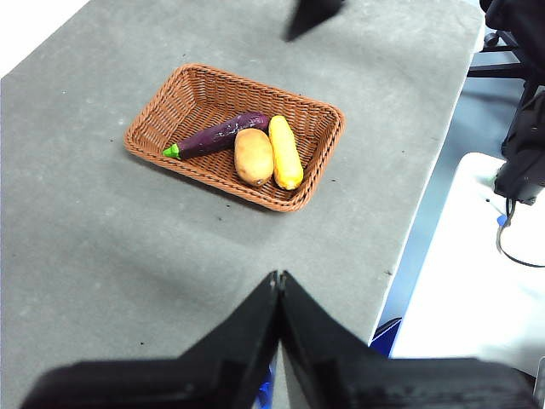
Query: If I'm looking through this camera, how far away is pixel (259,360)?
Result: 8.9 centimeters
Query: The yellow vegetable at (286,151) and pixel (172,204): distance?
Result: 18.8 centimeters
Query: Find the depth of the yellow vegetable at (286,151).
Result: 55.9 centimeters
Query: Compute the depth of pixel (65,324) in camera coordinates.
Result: 50.1 centimeters
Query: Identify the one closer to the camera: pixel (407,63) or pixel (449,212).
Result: pixel (449,212)
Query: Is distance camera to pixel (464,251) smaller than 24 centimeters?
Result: no
